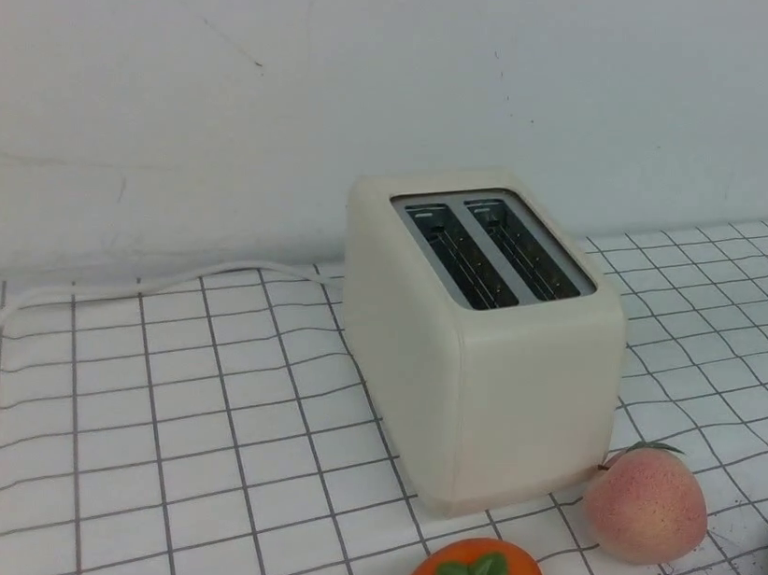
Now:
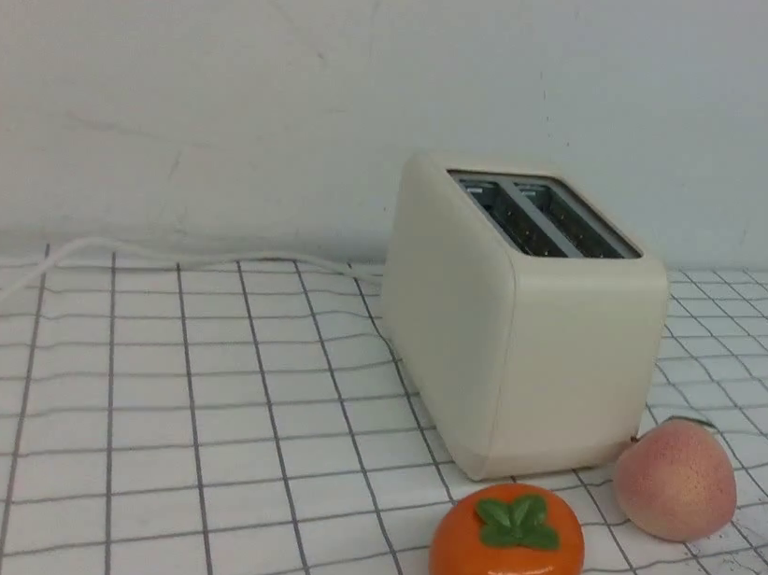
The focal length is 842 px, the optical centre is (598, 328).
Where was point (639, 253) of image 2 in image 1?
[594, 285]
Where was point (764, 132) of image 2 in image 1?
[740, 87]
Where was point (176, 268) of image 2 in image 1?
[137, 295]
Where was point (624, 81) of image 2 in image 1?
[584, 54]
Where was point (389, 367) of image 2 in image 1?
[357, 389]
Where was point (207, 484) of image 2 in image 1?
[177, 548]
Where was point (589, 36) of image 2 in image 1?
[541, 12]
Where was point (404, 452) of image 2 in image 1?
[373, 487]
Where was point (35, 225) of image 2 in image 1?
out of view
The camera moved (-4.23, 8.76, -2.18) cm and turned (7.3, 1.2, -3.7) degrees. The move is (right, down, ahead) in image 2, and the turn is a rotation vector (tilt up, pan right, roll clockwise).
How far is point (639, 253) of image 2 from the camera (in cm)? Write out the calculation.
Match in image 1: (594, 285)
Lens distortion: small
Corrected for the turn = (594, 285) rotated by (-7.3, -1.2, 3.7) degrees = (576, 392)
Parallax in y = 392 - 253 = 139 px
Pixels from centre = 392 - 328 = 64 px
Depth = (focal length * move down - pixels from centre * move ahead) / parallax = (842 * 8.76 - 64 * (-2.18)) / 139 = (7375.92 - (-139.52)) / 139 = 7515.44 / 139 = 54.1 cm
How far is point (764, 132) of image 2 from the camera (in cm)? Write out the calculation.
Match in image 1: (740, 87)
Lens distortion: small
Corrected for the turn = (740, 87) rotated by (-7.3, -1.2, 3.7) degrees = (730, 209)
Parallax in y = 209 - 132 = 77 px
Pixels from centre = 209 - 328 = -119 px
Depth = (focal length * move down - pixels from centre * move ahead) / parallax = (842 * 8.76 - (-119) * (-2.18)) / 77 = (7375.92 - 259.42) / 77 = 7116.5 / 77 = 92.4 cm
